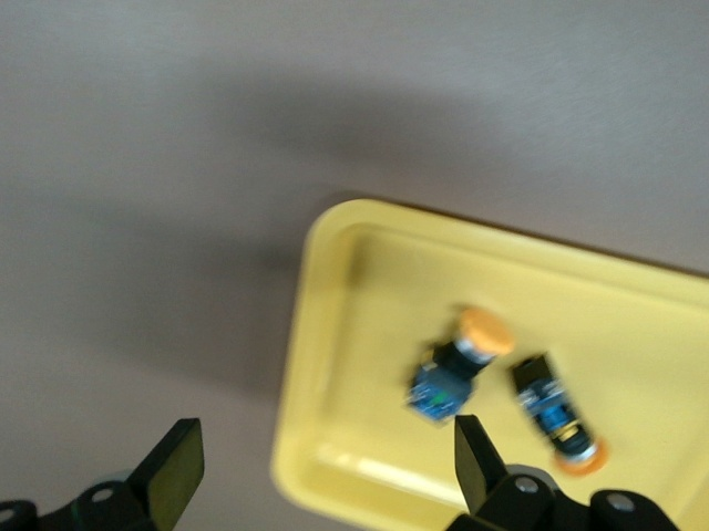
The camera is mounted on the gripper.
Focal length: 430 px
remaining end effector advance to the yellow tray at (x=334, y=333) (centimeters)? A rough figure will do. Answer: 16 cm
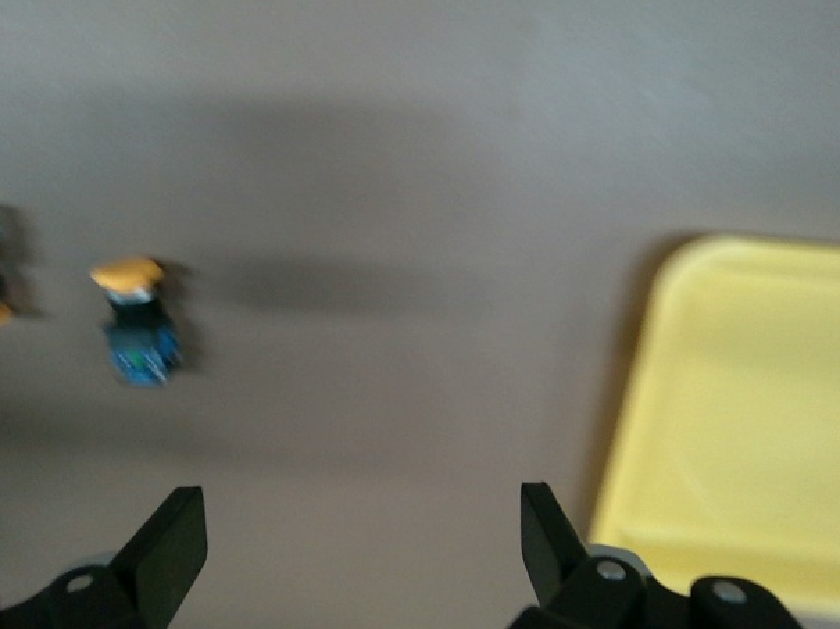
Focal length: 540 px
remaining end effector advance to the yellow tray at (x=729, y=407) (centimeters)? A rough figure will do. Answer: 19 cm
